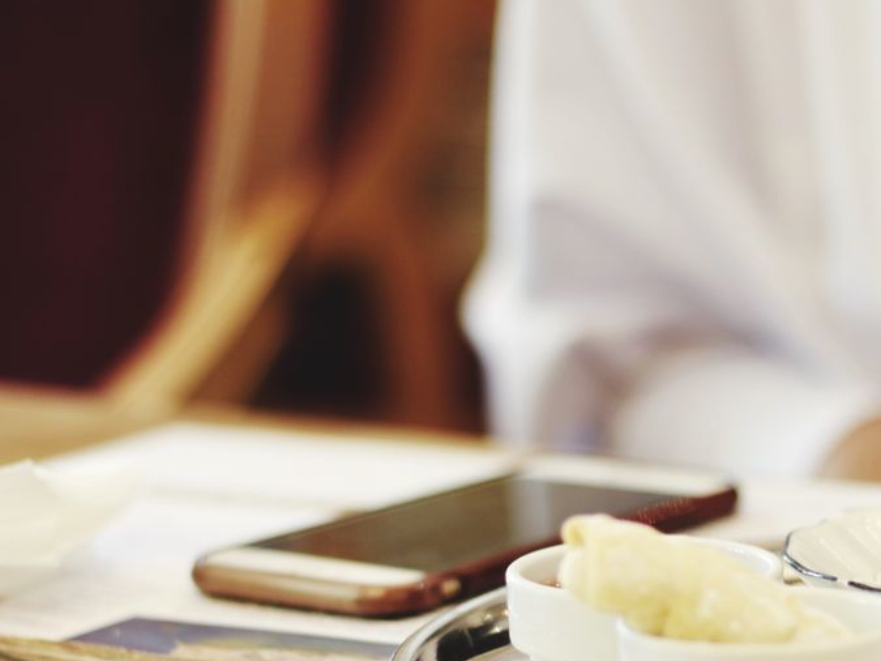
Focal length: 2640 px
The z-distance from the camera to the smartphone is 654 millimeters.
